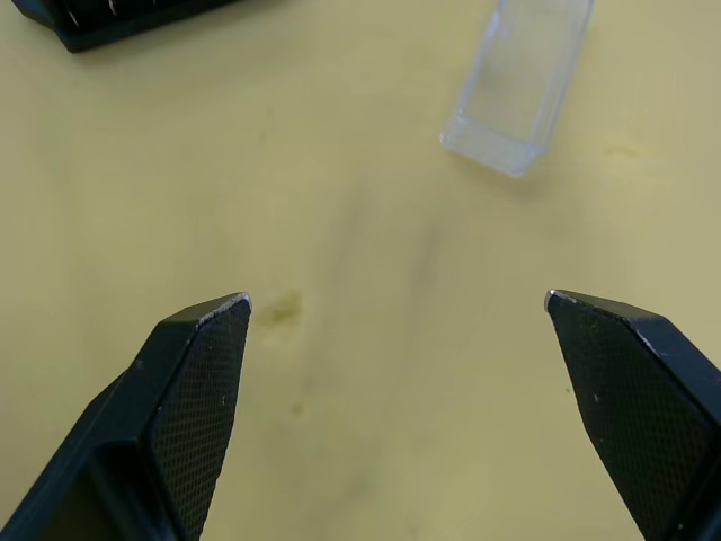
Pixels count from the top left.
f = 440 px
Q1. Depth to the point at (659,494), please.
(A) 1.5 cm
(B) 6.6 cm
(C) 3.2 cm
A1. (B)

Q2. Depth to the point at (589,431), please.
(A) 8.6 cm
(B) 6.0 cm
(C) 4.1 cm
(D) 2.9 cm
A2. (A)

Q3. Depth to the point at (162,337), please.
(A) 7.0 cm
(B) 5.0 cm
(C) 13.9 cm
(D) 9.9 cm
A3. (A)

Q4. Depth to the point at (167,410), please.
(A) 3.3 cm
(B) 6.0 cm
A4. (B)

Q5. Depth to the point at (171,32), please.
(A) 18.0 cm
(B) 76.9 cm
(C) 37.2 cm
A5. (A)

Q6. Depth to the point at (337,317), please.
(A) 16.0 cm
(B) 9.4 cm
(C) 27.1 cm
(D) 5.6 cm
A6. (A)

